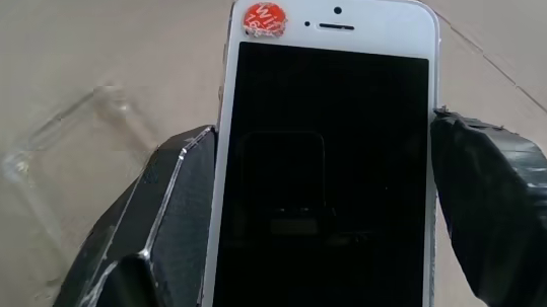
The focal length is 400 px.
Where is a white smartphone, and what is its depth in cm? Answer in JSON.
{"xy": [321, 249], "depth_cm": 9.5}
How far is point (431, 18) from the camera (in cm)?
10.9
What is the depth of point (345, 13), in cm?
10.8
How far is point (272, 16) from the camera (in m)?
0.107
